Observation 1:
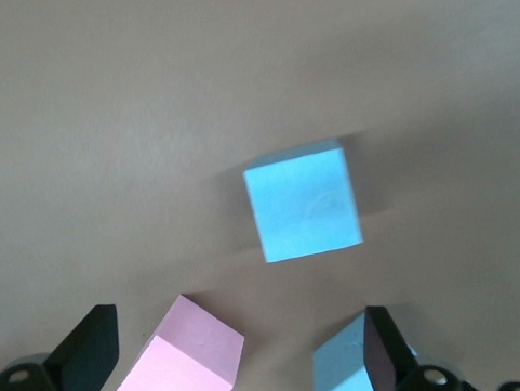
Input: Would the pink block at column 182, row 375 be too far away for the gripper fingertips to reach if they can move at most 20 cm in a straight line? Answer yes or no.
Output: no
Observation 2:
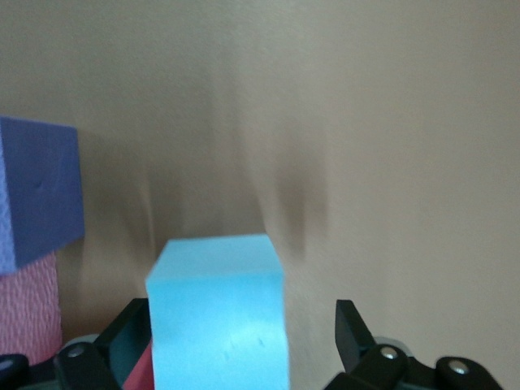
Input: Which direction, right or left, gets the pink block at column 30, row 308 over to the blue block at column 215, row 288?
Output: right
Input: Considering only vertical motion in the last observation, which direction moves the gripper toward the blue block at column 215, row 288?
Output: up
